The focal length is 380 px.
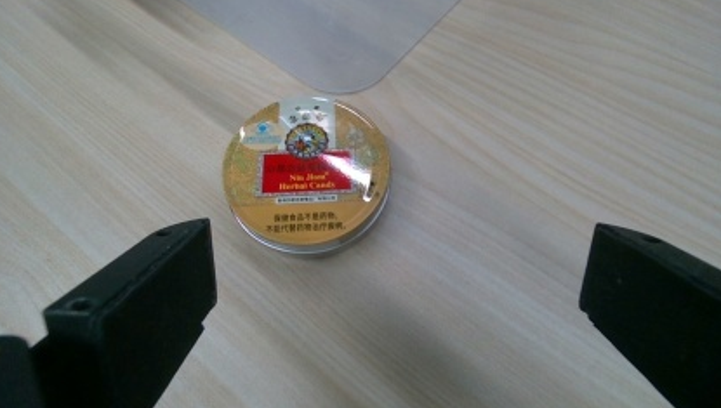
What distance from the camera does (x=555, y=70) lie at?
207 mm

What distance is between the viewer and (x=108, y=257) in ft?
0.540

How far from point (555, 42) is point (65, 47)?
0.279 meters

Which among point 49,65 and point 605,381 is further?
point 49,65

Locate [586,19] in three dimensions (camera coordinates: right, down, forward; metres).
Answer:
(0.134, -0.109, 0.222)

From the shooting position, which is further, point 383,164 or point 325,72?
point 325,72

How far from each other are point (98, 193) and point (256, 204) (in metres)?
0.087

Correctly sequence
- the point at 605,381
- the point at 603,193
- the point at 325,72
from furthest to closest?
the point at 325,72
the point at 603,193
the point at 605,381

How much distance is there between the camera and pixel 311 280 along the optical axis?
0.529ft

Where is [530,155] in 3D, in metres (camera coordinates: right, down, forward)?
(0.084, -0.024, 0.186)

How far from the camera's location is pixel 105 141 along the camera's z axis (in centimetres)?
18.7

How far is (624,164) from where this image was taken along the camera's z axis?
0.185 m

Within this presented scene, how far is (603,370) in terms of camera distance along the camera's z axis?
14.8 centimetres

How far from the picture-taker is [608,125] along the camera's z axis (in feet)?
0.635

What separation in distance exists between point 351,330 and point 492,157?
106mm

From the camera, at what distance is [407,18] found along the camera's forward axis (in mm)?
221

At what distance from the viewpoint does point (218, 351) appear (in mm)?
150

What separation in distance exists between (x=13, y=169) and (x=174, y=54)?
0.097m

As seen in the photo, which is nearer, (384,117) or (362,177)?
(362,177)

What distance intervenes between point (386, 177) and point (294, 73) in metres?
0.091

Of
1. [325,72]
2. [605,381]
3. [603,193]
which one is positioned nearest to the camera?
[605,381]

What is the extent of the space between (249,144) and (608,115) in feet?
0.596

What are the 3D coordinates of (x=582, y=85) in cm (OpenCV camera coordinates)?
(12.0, -6.4, 20.3)
